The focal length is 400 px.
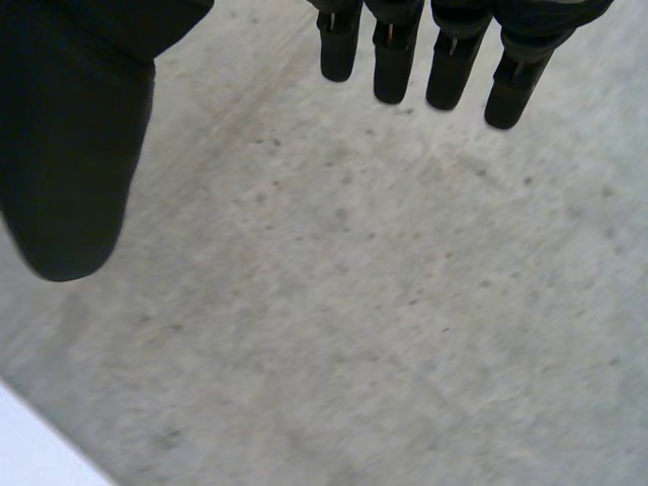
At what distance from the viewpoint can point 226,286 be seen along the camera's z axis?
0.49 meters

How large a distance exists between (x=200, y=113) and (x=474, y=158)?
36.9 cm

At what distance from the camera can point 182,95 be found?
0.53 meters

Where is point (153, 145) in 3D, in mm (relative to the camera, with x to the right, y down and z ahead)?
(-217, -123, 516)

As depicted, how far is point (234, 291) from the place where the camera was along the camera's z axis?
487mm

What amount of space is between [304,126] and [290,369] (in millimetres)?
310

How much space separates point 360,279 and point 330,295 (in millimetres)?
42

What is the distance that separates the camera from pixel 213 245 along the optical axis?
49.6 centimetres

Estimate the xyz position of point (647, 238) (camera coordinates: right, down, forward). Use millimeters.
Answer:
(429, -2, 518)

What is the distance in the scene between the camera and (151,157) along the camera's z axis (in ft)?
1.68

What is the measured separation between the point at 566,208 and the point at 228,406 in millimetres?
496

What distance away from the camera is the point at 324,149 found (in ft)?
1.73

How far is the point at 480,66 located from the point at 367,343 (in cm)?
41.5

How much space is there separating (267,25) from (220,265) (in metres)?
0.34

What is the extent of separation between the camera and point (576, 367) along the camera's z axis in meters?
0.49

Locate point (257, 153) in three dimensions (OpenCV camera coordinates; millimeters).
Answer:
(-82, -113, 521)

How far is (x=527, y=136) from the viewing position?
541 mm

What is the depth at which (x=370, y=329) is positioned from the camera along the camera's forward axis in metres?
0.48
